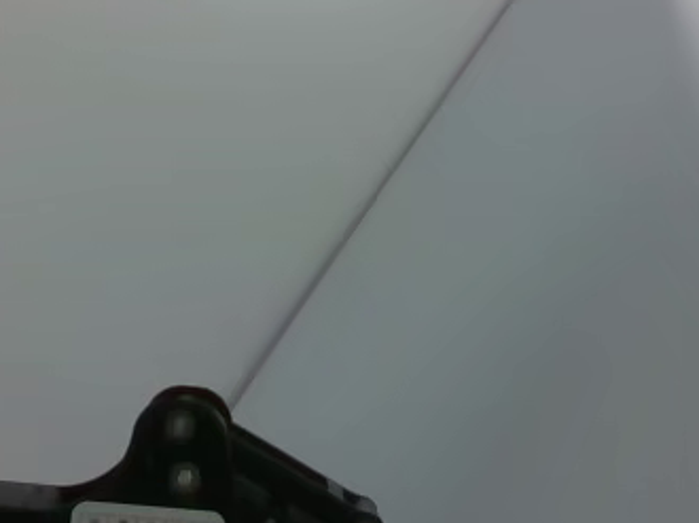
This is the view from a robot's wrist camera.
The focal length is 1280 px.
### Looking at this photo, would you say the surface at (697, 464) is nearer to the camera than the surface at (204, 259)? Reply YES or NO.
YES

### distance camera the surface at (577, 128)
Answer in inches. Reply in plain English.
It's roughly 34.5 inches from the lens.

### What's the distance to the surface at (123, 263) from the camera position? Answer in inches. Reply in plain English.
Maybe 33.6 inches.

### In this picture, how far from the camera is the surface at (365, 225)? Answer in inches. Reply in plain English.
I'd say 37.4 inches.

### Work out how far the surface at (577, 128) is from the surface at (365, 225). Answer in inches. Reply in plain English.
6.7 inches

### what depth is the surface at (45, 155) at
Answer in inches. Reply in plain English.
Approximately 32.4 inches.

